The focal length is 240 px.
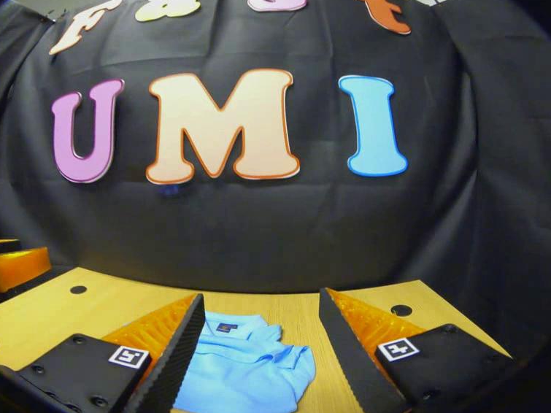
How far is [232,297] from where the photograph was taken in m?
0.541

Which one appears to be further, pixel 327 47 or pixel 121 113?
pixel 327 47

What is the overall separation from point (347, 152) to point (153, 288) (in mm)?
642

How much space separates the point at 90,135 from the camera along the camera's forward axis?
44.3cm

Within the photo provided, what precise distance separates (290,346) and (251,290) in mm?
241

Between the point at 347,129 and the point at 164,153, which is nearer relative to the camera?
the point at 164,153

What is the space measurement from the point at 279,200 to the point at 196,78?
407 millimetres

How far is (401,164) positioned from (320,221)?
278mm

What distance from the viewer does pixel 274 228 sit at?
0.540 m

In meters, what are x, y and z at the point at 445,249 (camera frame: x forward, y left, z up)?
(0.606, -0.562, -0.168)

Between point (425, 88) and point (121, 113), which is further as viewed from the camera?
point (425, 88)

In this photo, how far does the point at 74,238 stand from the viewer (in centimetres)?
48.6

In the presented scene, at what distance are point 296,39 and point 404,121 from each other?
0.411 metres

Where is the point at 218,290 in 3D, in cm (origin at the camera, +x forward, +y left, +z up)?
(56.7, 14.6, -25.2)

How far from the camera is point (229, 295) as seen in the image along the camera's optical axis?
21.51 inches

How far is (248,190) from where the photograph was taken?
51.9 centimetres

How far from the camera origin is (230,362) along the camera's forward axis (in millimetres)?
301

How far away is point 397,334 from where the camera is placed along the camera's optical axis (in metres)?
0.078

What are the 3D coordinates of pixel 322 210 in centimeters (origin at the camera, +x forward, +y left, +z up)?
(54.2, -11.0, -1.1)

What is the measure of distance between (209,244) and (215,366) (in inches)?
12.79

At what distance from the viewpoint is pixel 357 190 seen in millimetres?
542
